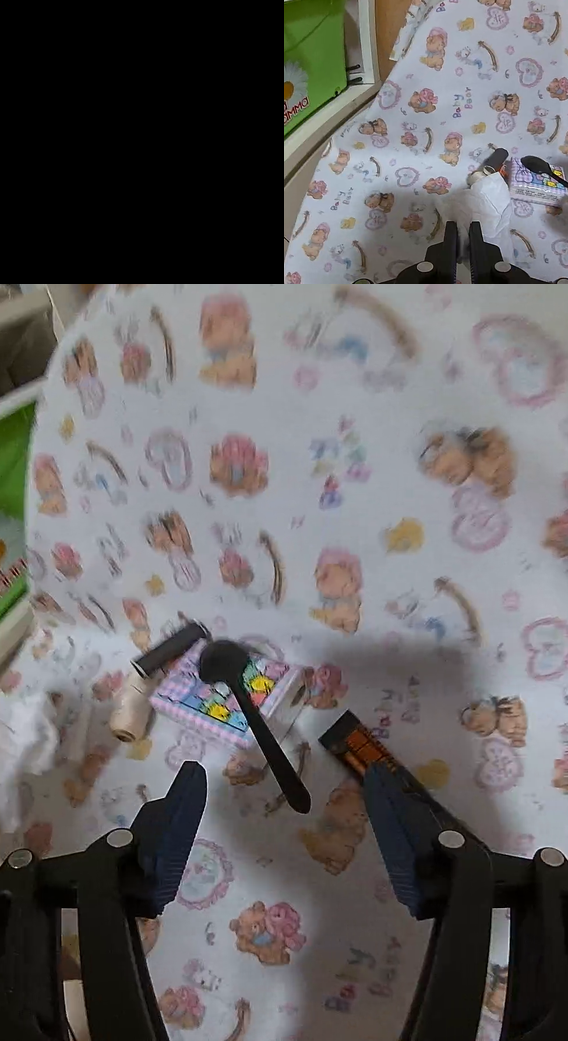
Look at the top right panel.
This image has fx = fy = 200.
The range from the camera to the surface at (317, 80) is 14.9 in.
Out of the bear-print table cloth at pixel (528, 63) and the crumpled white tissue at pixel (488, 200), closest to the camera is the crumpled white tissue.
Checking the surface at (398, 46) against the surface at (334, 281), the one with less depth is the surface at (334, 281).
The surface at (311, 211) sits 8.6 in from the camera.
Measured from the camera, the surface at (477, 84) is 8.9 in away.
